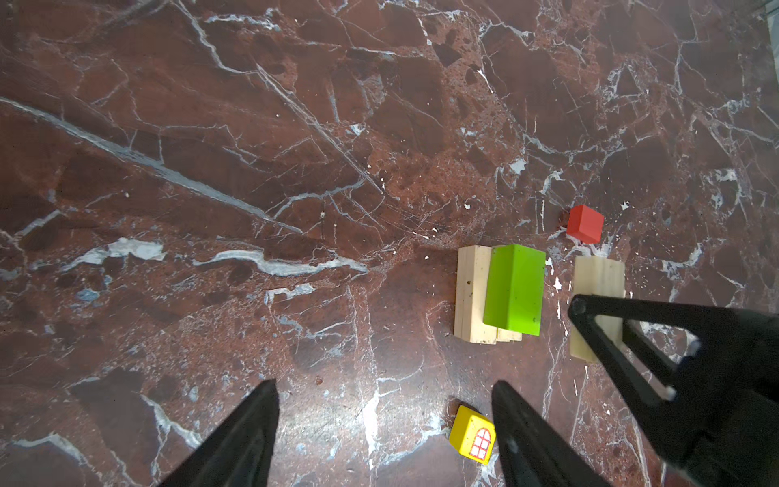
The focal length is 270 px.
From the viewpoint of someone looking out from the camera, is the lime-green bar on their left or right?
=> Right
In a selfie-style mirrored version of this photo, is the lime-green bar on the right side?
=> No
